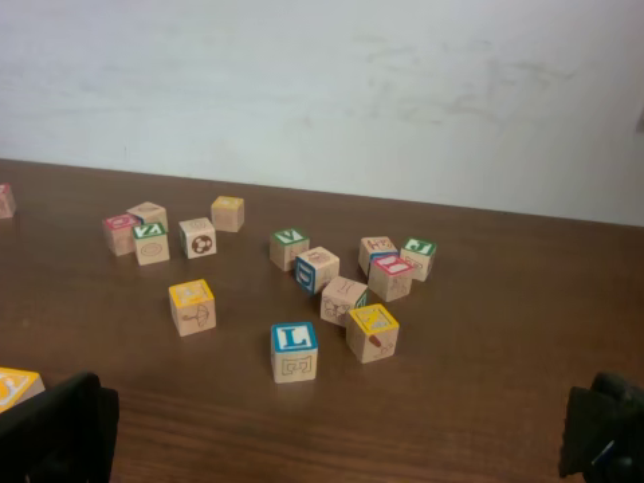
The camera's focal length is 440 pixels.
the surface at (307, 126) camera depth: 0.587 m
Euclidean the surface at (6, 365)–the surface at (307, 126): 0.424 m
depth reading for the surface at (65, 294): 0.389 m
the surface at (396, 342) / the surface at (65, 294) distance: 0.297 m
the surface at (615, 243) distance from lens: 0.548 m
